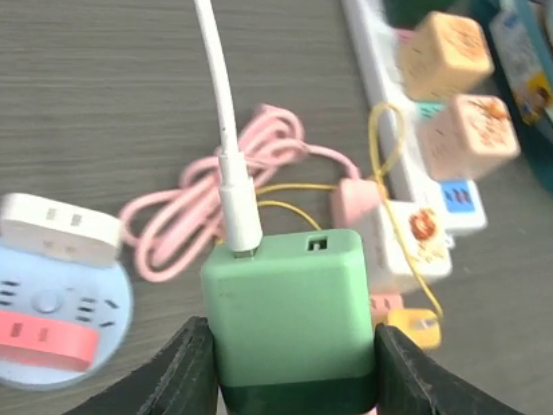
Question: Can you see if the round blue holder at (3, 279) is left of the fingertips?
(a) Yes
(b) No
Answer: (a) Yes

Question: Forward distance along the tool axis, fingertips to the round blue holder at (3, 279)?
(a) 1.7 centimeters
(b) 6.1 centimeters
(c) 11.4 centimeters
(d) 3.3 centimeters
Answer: (c) 11.4 centimeters

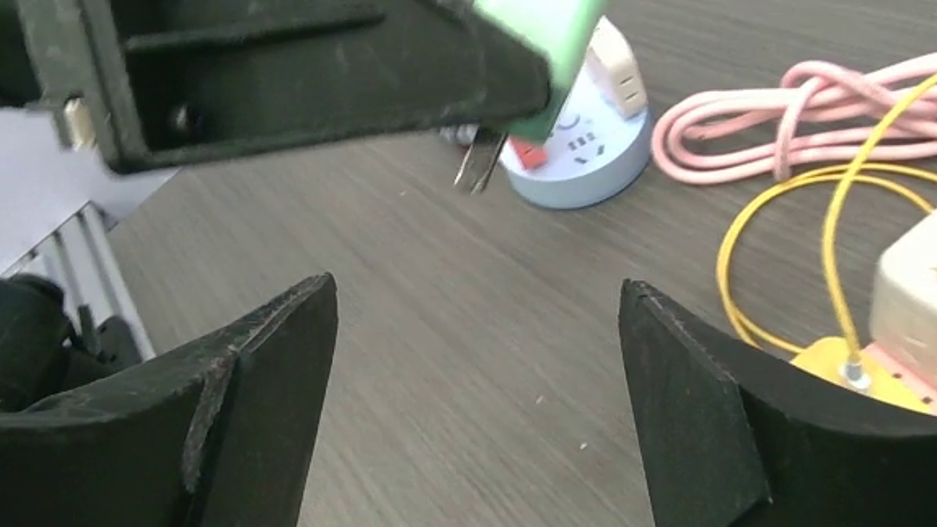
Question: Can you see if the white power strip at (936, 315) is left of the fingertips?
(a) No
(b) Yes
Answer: (a) No

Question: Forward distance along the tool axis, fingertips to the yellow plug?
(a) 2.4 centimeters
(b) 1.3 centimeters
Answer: (a) 2.4 centimeters

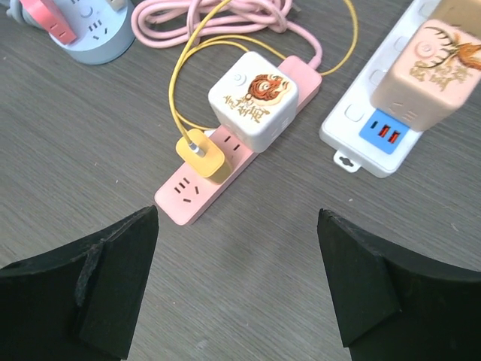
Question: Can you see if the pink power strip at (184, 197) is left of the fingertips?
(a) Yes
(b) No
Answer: (a) Yes

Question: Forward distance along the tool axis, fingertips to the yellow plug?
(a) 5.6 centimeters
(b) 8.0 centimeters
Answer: (b) 8.0 centimeters

